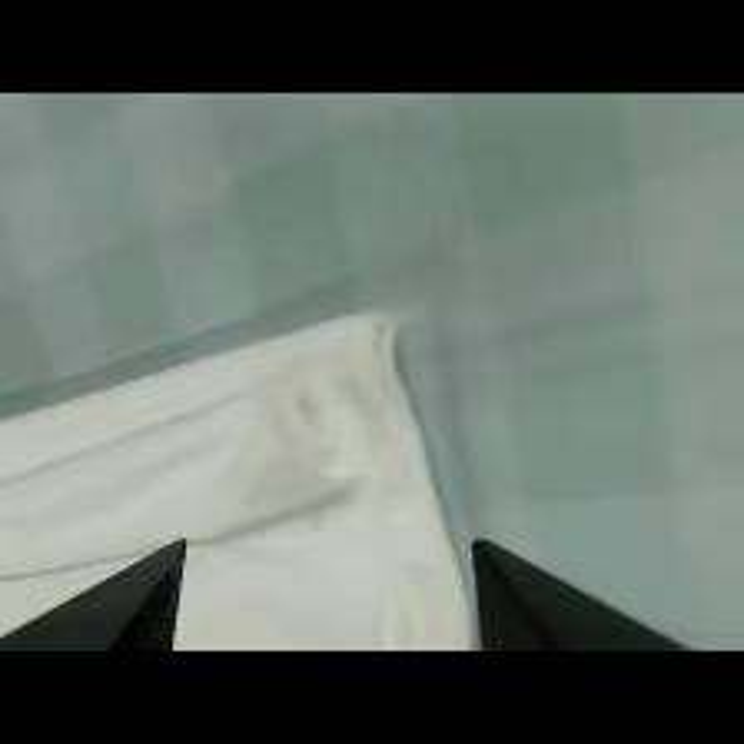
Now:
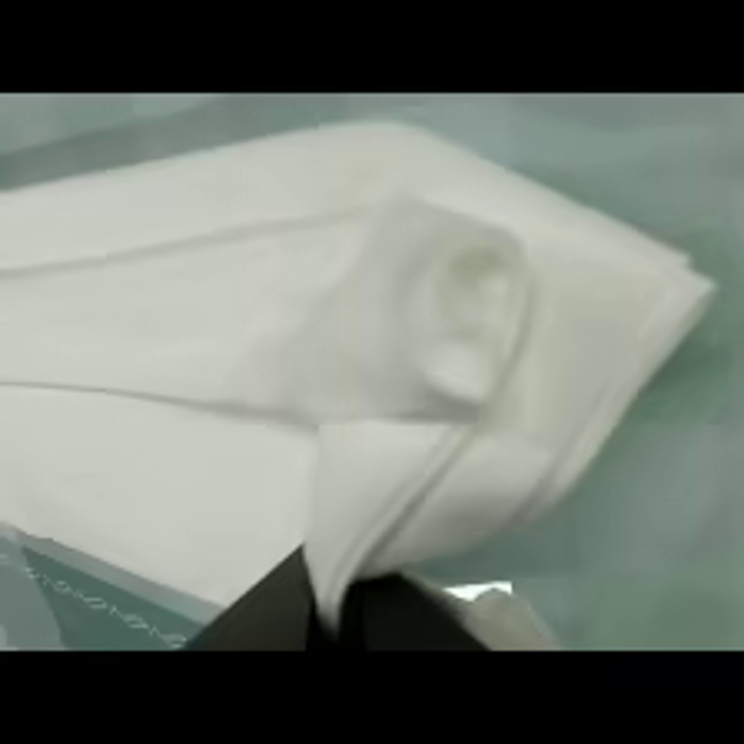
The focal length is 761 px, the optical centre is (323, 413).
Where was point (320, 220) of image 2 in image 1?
[187, 404]
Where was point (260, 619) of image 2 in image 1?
on the gripper
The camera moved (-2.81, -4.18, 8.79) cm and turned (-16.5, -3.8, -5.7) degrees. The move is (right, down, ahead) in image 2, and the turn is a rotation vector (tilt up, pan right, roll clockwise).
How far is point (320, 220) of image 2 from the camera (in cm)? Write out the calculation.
Match in image 1: (187, 404)
Lens distortion: small
With the camera's turn undone = (187, 404) rotated by (16.5, 3.8, 5.7) degrees = (246, 167)
Disparity in x = 246 - 320 = -74 px
Pixels from centre = 246 - 323 = -77 px
Depth = (focal length × move right - pixels from centre × move ahead) / disparity = (761 × (-2.81) - (-77) × 8.79) / (-74) = (-2138.41 - (-676.83)) / (-74) = -1461.58 / (-74) = 19.8 cm
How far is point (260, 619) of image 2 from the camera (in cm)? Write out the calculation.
Match in image 1: it moves with the camera, so can't triangulate
Depth by eye ≈ 14.2 cm
